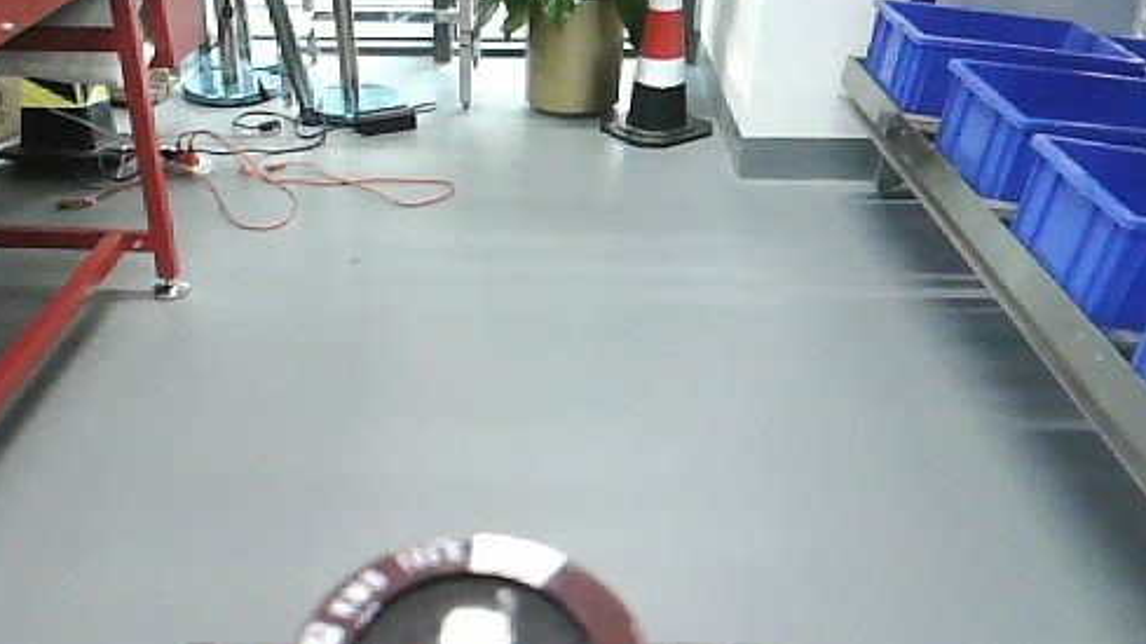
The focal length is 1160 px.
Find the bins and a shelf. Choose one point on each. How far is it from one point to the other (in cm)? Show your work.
Bins: pixel (1107, 200), depth ≈ 159.2 cm
Shelf: pixel (1037, 279), depth ≈ 174.9 cm
Offset across the image ≈ 9.2 cm
Depth offset = 174.9 - 159.2 = 15.7 cm
Total distance = √(offset across the image² + depth offset²) = √(9.2² + 15.7²) = 18.2 cm
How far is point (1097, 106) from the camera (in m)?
2.175
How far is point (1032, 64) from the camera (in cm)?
230.1
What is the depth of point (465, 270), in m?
2.613
